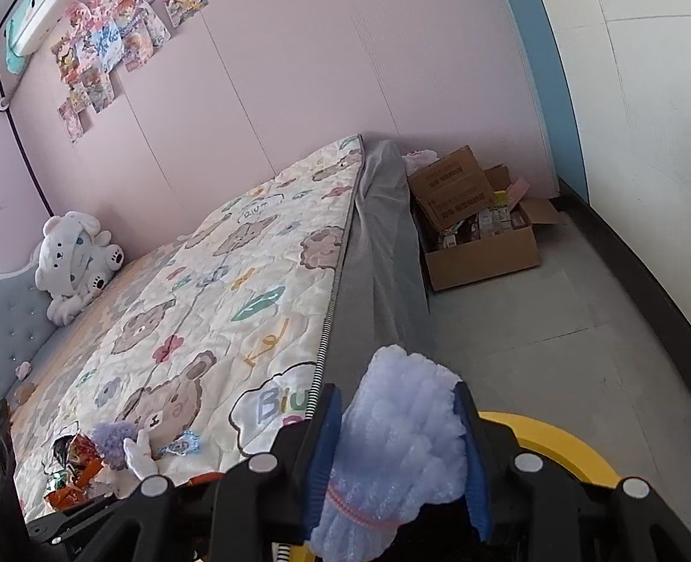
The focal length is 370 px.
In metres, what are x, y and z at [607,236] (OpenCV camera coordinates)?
(0.845, -0.158, 0.979)

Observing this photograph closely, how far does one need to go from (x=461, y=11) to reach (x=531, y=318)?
4.014ft

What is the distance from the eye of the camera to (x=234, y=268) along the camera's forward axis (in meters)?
0.865

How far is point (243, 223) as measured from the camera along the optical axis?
1.260 meters

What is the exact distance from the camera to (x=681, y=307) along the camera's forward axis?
1.899 feet

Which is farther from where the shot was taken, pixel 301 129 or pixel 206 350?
pixel 301 129

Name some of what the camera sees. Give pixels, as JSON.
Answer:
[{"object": "pale lilac foam net", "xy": [395, 462]}, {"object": "white plush toy", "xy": [74, 261]}]

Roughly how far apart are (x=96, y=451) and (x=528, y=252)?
4.596ft

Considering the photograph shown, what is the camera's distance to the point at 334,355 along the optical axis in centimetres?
44.9

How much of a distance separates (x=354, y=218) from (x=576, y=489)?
76.9 cm

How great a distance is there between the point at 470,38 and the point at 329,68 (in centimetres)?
59.2

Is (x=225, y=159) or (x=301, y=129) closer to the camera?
(x=301, y=129)

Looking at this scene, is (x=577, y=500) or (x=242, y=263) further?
(x=242, y=263)

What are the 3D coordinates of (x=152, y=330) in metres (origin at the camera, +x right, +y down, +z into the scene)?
(-0.464, 0.111, 0.787)

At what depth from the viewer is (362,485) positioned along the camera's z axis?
9.3 cm

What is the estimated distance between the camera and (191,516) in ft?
0.208

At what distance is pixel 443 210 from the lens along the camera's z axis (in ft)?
4.491

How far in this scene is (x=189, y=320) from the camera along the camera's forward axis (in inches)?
28.52
